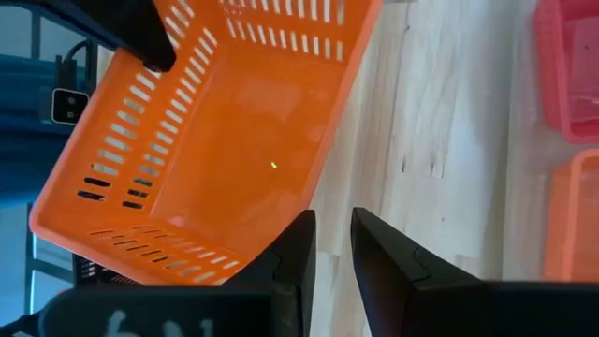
The approach depth from the fingertips to the orange basket at column 180, row 186 is about 73 mm.
In the left-right direction, the orange basket at column 180, row 186 is displaced from the claw by 86 mm left.
